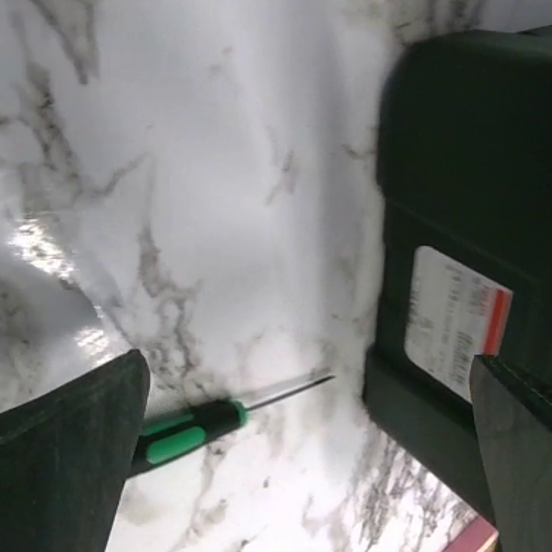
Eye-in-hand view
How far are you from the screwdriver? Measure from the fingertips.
approximately 6.1 cm
